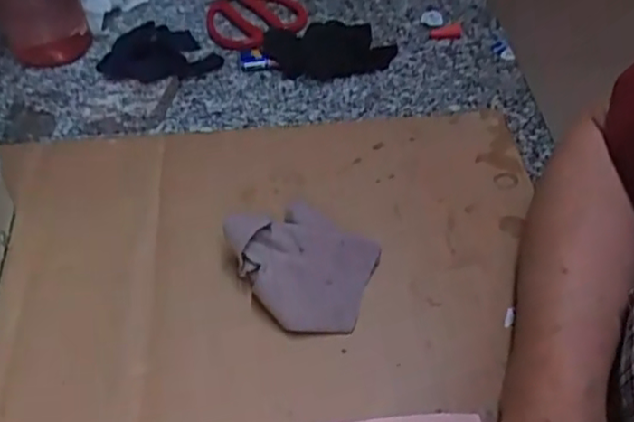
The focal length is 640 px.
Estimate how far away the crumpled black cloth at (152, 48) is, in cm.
54.3
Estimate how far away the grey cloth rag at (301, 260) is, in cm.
40.6
